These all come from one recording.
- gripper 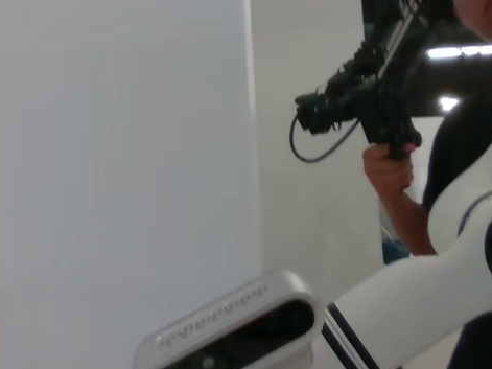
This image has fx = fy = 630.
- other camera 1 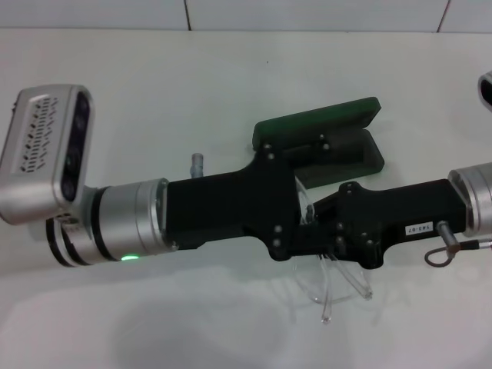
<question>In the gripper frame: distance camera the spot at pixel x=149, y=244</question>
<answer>Roughly 780 mm.</answer>
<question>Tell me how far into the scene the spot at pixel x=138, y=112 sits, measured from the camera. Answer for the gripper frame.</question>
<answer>Its depth is about 810 mm.</answer>
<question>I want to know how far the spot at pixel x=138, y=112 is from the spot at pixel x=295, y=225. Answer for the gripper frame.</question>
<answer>Just about 1100 mm.</answer>
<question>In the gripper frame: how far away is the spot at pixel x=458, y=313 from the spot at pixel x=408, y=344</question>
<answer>Best guess: 46 mm.</answer>
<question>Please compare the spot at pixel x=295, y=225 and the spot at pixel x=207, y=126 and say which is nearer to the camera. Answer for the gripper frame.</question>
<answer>The spot at pixel x=207, y=126 is closer to the camera.</answer>
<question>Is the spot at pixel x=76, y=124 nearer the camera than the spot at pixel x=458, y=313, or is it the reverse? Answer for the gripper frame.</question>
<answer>The spot at pixel x=458, y=313 is closer.</answer>
